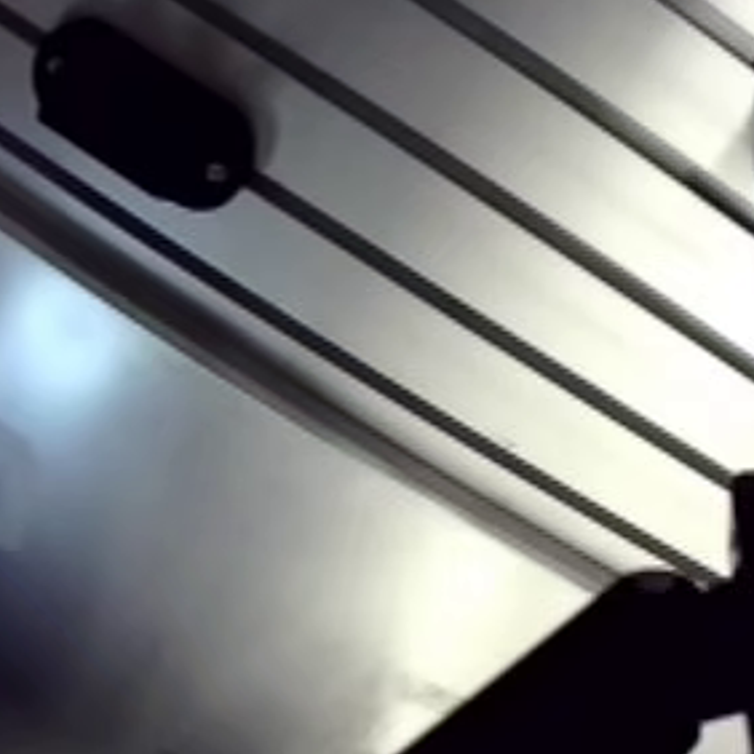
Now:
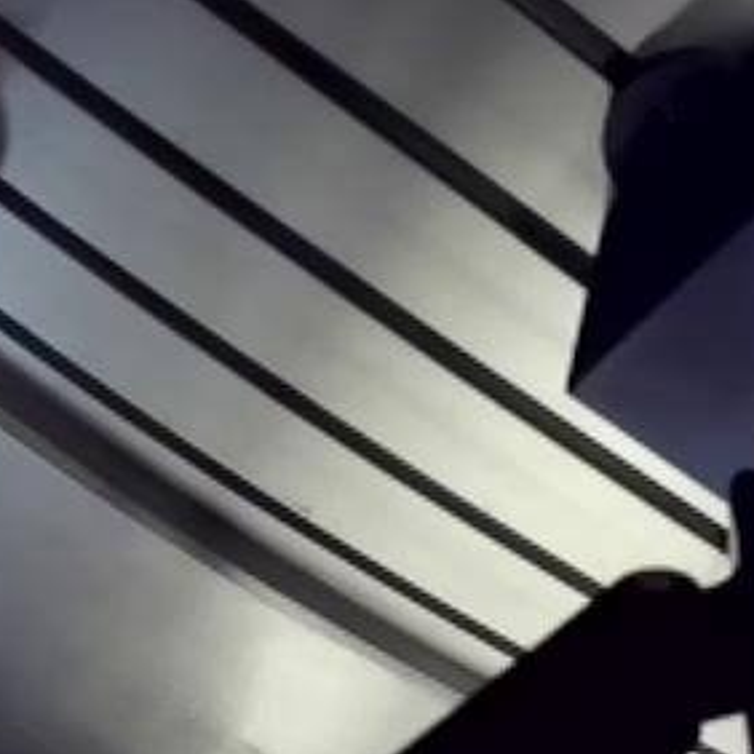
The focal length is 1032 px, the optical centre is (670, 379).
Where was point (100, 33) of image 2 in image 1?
[365, 51]
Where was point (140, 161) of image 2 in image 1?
[393, 151]
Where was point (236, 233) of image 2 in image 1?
[471, 205]
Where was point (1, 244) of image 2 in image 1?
[256, 230]
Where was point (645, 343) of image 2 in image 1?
out of view
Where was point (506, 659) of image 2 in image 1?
[669, 569]
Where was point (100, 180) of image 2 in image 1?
[356, 169]
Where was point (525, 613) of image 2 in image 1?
[688, 520]
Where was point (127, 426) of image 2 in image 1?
[353, 383]
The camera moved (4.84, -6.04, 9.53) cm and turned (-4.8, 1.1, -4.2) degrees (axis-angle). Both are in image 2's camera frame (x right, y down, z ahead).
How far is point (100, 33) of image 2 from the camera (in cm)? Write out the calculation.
In image 1: (365, 51)
Lens distortion: too large to triangulate
Estimated depth: about 23.5 cm
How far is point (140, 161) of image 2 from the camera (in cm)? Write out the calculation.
In image 1: (393, 151)
Lens distortion: too large to triangulate
Estimated depth: about 25.9 cm
